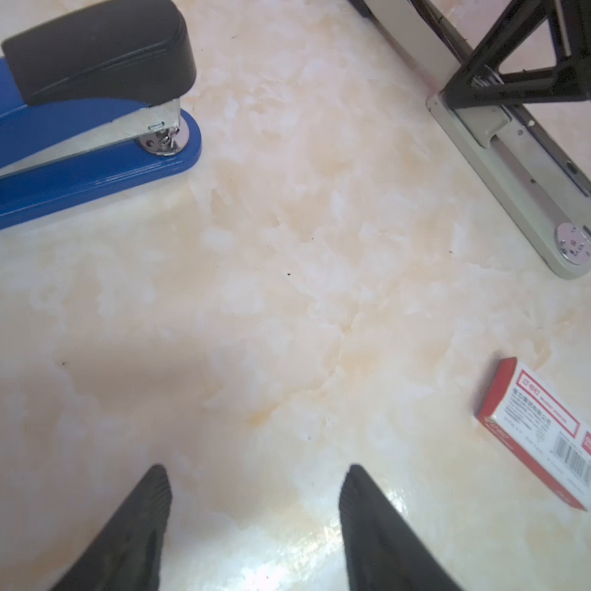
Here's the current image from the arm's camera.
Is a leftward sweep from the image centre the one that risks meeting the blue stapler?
yes
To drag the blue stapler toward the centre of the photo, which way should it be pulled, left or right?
right
